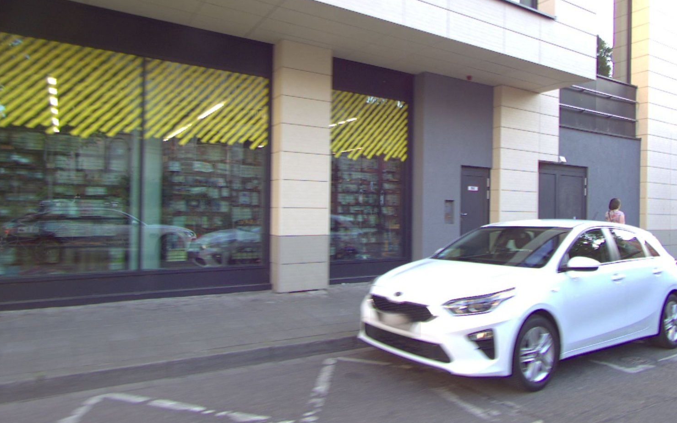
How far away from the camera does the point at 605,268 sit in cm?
466

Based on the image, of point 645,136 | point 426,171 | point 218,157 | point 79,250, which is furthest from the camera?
point 218,157

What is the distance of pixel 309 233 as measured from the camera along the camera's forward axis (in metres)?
7.34

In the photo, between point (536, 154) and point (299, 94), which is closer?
point (299, 94)

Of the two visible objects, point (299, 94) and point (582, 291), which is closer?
point (582, 291)

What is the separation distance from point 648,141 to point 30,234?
54.6ft

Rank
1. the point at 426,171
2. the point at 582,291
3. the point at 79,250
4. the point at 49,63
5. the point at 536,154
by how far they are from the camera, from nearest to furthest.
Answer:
the point at 582,291 < the point at 49,63 < the point at 426,171 < the point at 536,154 < the point at 79,250

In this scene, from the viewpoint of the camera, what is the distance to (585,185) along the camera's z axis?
1157cm

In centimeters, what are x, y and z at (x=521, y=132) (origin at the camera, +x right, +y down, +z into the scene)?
(397, -164, 986)

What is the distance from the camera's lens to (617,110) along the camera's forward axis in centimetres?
1280

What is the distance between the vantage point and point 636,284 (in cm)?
497

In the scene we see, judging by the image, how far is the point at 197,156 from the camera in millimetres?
38274

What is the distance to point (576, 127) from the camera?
1131 centimetres

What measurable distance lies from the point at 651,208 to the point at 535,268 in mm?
11273

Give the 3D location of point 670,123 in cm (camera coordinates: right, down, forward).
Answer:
(988, -252, 1358)

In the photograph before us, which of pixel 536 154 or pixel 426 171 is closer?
pixel 426 171

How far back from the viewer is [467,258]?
4.72m

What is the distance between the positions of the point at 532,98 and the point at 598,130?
3060mm

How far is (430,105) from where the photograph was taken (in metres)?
8.79

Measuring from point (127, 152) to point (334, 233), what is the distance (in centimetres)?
3099

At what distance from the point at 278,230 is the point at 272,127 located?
161 cm

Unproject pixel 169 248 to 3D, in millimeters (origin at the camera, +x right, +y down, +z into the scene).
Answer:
(-4867, 1026, 12903)

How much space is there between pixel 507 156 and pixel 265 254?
5610 mm
